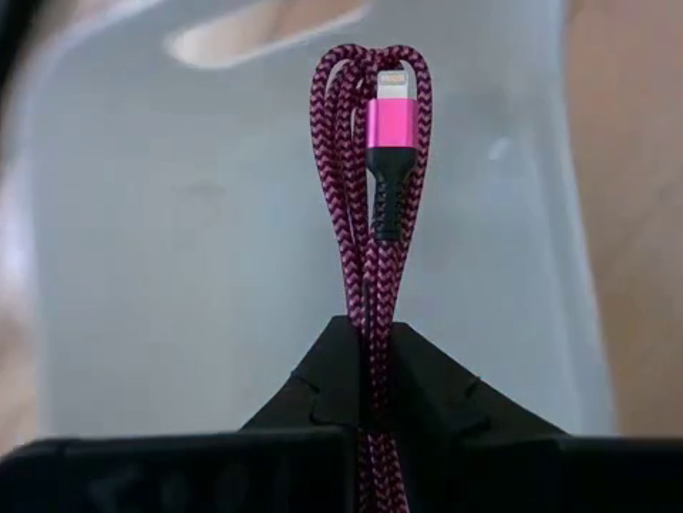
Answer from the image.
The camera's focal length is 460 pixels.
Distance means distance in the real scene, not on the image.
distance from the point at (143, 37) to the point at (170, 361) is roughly 6.0 inches
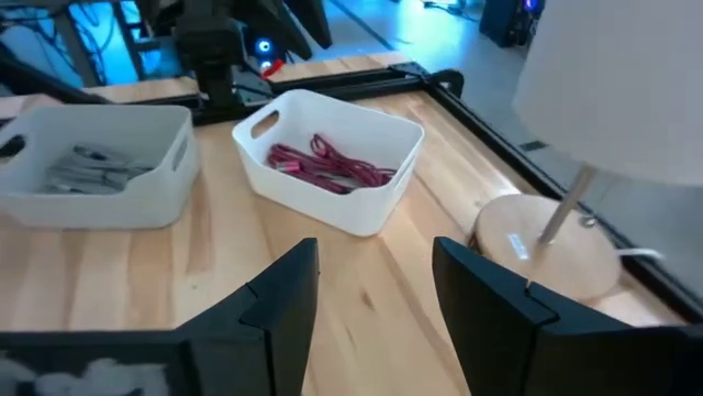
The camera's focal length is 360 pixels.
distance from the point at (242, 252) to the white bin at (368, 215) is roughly 5.5 inches
